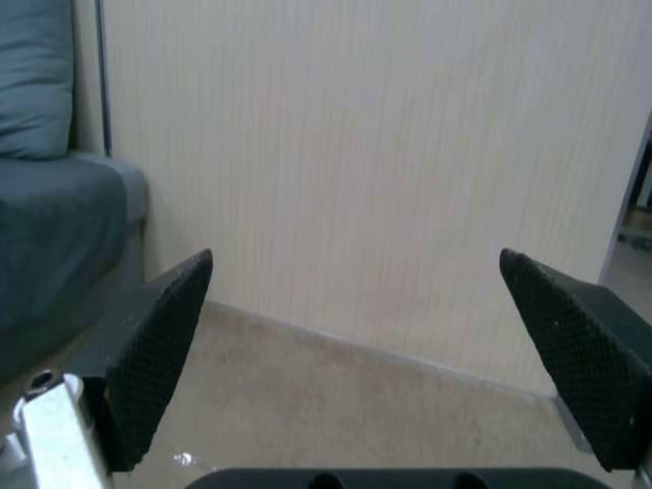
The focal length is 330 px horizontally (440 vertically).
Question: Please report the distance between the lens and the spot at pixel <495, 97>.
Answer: 0.681 m

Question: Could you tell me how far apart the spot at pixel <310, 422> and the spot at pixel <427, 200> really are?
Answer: 0.449 m

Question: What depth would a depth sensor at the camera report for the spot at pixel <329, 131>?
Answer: 0.780 m

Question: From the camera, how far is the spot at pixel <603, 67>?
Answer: 0.624 m

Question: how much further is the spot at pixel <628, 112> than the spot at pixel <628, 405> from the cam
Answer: 0.559 m

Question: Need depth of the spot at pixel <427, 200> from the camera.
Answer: 0.771 m

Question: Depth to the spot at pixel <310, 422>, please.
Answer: 0.681 m

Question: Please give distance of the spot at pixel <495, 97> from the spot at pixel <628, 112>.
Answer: 0.239 m

